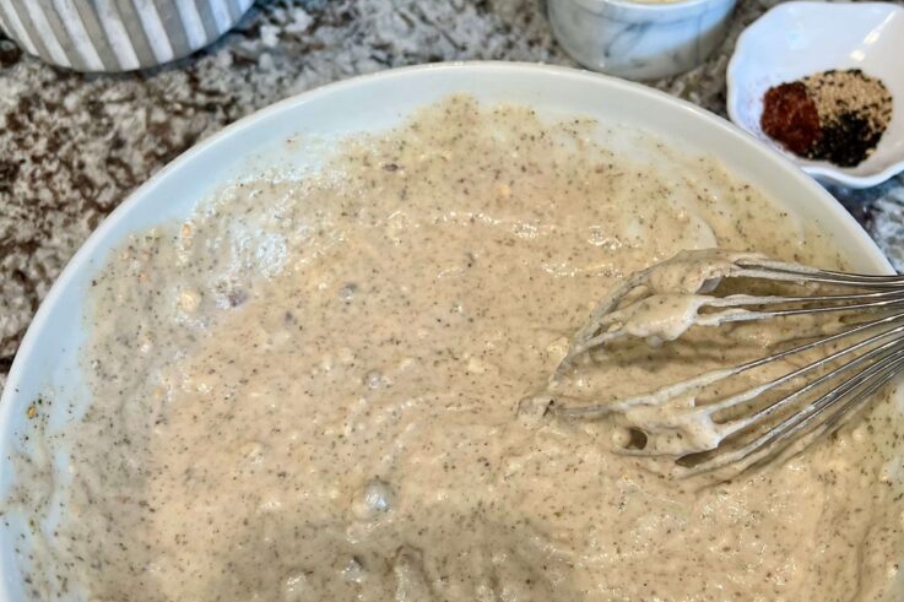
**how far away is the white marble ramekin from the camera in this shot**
0.605 m.

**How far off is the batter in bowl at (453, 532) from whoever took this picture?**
0.547 m.

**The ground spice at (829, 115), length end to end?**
0.047 m.

